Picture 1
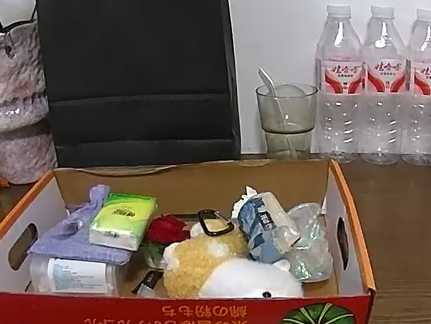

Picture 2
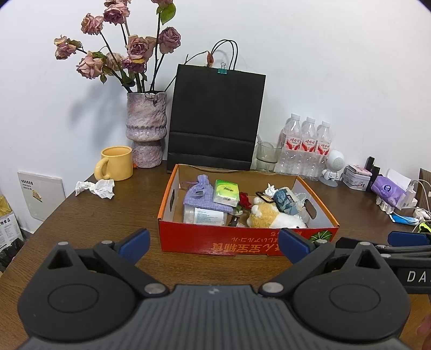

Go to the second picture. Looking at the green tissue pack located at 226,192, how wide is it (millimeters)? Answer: ~51 mm
